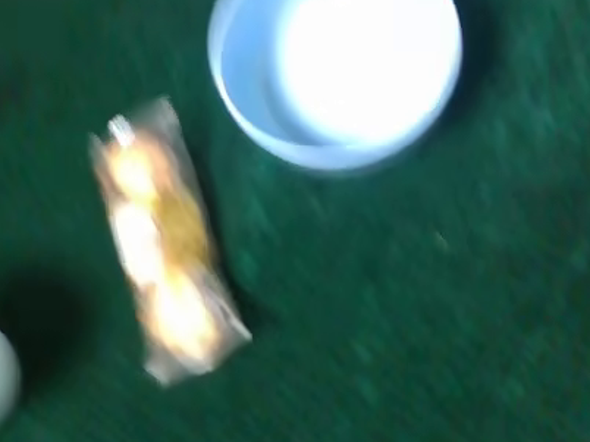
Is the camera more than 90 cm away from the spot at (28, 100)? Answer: No
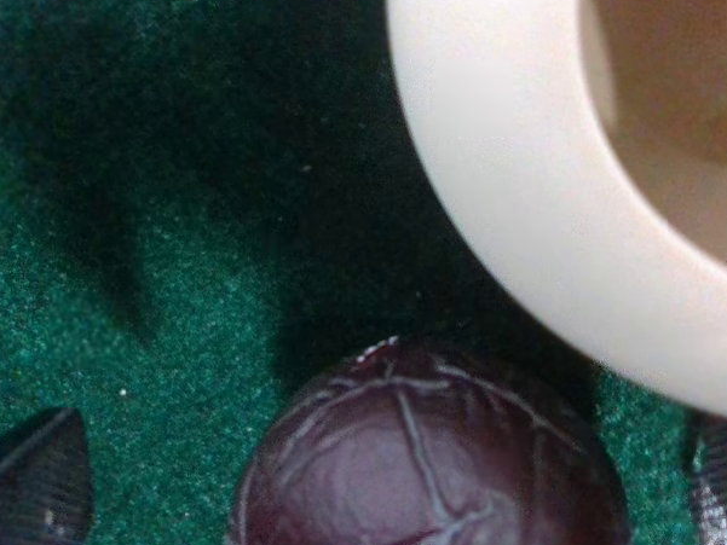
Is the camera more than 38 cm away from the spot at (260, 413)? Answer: No
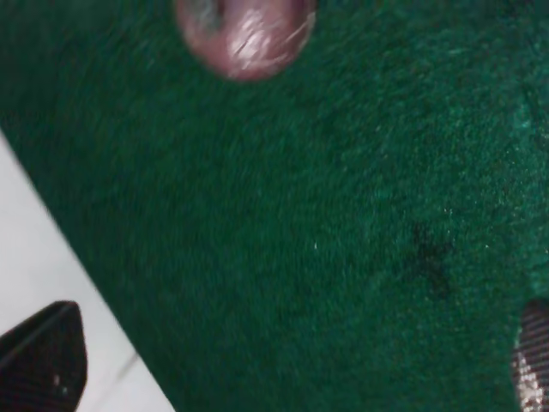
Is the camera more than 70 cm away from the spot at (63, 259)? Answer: No
